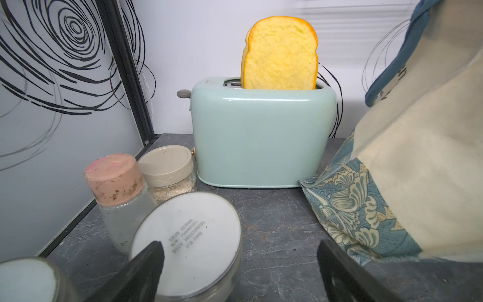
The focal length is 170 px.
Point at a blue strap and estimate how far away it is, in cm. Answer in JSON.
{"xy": [420, 17], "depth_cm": 17.7}
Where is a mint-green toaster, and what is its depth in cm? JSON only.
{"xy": [260, 131], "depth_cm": 24.3}
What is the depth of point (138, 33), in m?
0.43
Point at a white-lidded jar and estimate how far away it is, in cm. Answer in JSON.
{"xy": [195, 223], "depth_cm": 14.0}
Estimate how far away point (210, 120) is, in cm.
23.9
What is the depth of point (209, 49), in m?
0.43
